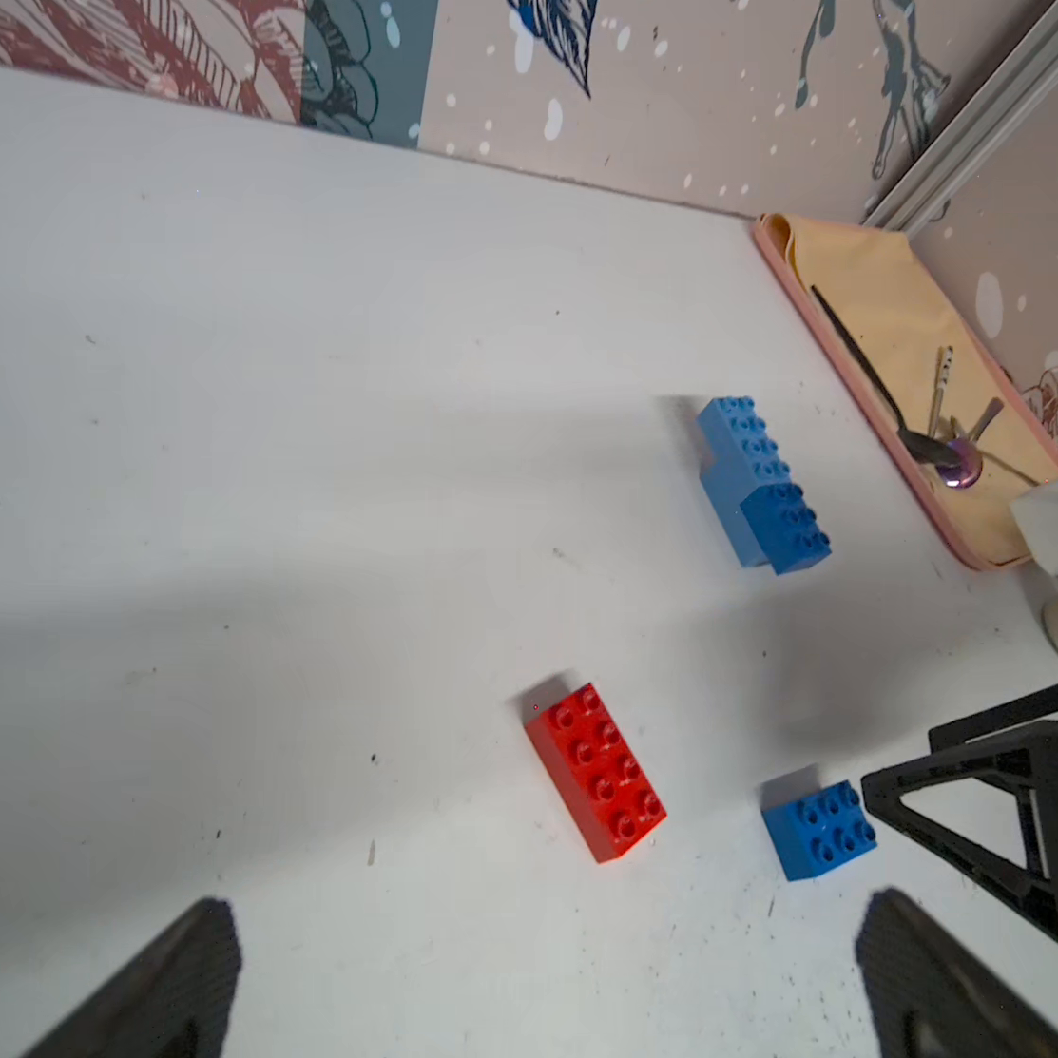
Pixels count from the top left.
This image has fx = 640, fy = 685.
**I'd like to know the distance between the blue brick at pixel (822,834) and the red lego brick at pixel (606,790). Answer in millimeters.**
118 mm

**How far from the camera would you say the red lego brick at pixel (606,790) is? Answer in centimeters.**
27 cm

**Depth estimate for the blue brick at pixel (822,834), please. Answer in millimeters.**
309 mm

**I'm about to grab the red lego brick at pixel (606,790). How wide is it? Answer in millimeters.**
35 mm

